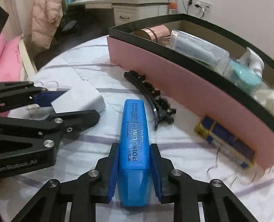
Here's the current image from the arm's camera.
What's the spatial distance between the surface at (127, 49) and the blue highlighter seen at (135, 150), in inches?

The distance is about 5.1 inches.

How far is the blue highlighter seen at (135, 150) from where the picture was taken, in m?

0.106 meters.

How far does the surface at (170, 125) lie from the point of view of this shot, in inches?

I'd estimate 5.5 inches.

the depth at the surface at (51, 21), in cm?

The depth is 105.5 centimeters.

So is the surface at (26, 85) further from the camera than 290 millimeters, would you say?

No

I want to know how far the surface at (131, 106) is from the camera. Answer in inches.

About 5.4 inches.

